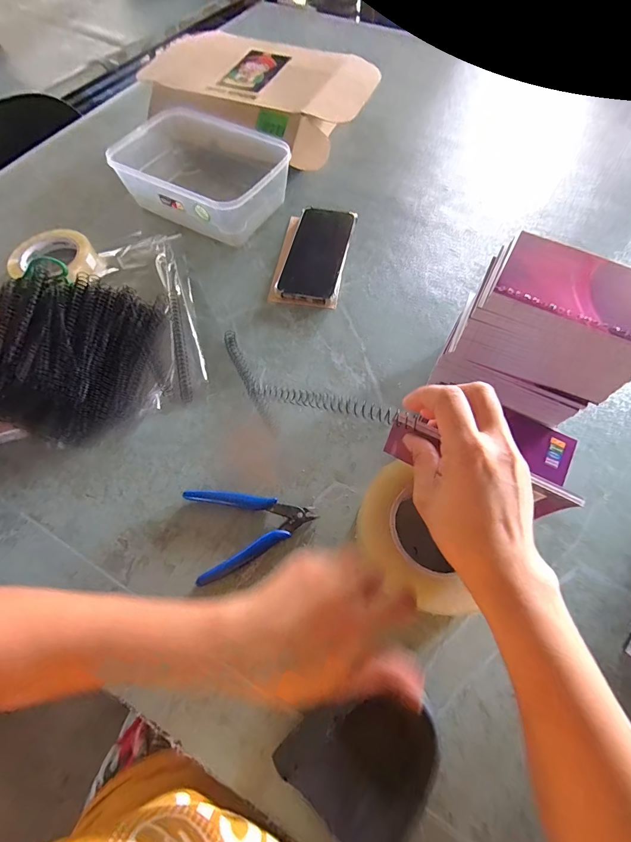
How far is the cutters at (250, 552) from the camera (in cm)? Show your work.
Edges: (196, 585), (316, 515)
Physical size across the line of sight ≈ 13.5 cm
Apparent size = √((316 − 196)² + (585 − 515)²) = 139 px
Focal length ≈ 370 px
Depth = focal length × physical size / apparent size = 370 × 13.5 / 139 = 35.9 cm
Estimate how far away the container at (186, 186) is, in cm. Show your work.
Edges: (113, 145), (281, 206)
Physical size across the line of sight ≈ 26.1 cm
Apparent size = √((281 − 113)² + (206 − 145)²) = 179 px
Depth = focal length × physical size / apparent size = 370 × 26.1 / 179 = 53.9 cm
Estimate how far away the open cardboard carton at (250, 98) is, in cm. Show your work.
Edges: (158, 51), (353, 120)
Physical size across the line of sight ≈ 34.9 cm
Apparent size = √((353 − 158)² + (120 − 51)²) = 207 px
Depth = focal length × physical size / apparent size = 370 × 34.9 / 207 = 62.4 cm
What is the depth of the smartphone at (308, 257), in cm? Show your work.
Edges: (324, 208), (300, 304)
Physical size across the line of sight ≈ 13.4 cm
Apparent size = √((324 − 300)² + (304 − 208)²) = 99 px
Depth = focal length × physical size / apparent size = 370 × 13.4 / 99 = 50.1 cm
